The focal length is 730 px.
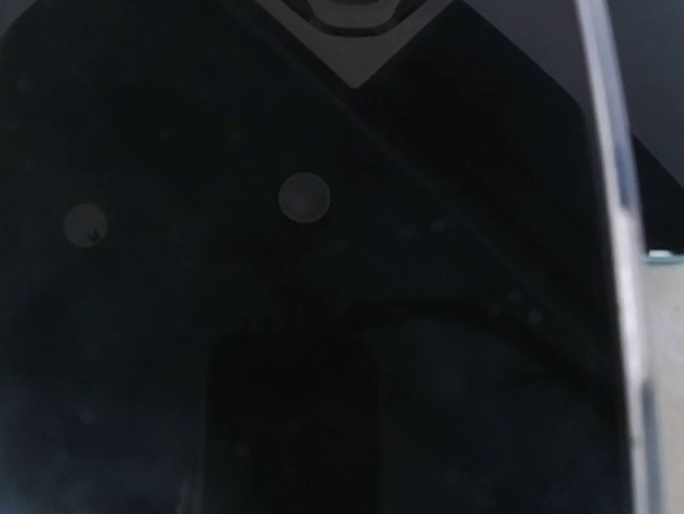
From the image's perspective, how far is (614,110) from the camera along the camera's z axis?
6.39 inches

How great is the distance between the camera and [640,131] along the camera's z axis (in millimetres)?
162

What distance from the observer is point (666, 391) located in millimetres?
157

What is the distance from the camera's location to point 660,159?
0.161 m

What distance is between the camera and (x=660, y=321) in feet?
0.529
